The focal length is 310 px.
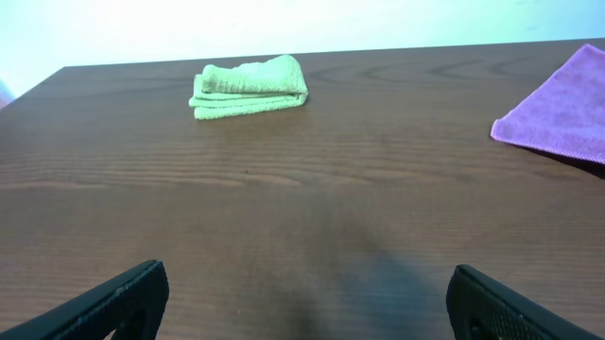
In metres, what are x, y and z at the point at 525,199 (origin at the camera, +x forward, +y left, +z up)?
(0.287, -0.208, -0.028)

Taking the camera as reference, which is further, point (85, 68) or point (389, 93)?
point (85, 68)

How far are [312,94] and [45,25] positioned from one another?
0.563 metres

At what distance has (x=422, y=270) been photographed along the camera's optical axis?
243 millimetres

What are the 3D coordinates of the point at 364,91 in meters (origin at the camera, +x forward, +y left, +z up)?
(0.462, -0.090, 0.119)

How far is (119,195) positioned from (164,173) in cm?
5.2

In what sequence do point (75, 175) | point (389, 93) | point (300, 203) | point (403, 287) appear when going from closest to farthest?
point (403, 287), point (300, 203), point (75, 175), point (389, 93)

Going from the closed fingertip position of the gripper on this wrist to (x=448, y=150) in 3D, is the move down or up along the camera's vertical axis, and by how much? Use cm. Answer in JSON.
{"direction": "up", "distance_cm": 5.6}

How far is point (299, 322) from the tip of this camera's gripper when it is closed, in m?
0.146

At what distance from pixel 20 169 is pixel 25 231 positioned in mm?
123

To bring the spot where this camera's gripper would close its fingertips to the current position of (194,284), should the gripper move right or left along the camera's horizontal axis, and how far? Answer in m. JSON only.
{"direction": "left", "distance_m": 0.089}

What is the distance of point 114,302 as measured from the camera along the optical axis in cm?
7.1

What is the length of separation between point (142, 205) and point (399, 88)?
0.379 metres

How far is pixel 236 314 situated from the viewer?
22.8cm

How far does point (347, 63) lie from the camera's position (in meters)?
0.539

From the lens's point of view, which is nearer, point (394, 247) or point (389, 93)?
point (394, 247)

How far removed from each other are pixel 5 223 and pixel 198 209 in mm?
200

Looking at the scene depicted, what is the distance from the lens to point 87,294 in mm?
69

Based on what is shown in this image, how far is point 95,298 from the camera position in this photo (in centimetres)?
6.7

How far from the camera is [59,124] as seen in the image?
0.452m

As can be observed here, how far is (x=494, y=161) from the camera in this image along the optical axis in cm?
32.9

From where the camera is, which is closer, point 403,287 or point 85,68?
point 403,287

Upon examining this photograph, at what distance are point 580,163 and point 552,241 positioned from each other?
4.89 inches

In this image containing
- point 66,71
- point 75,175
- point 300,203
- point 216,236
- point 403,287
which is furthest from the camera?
point 66,71

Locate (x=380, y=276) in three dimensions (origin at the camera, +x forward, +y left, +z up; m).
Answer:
(0.242, -0.060, -0.084)

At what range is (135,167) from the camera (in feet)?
1.193

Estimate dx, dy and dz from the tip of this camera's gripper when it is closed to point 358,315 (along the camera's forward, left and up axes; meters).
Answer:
(0.125, -0.040, -0.071)
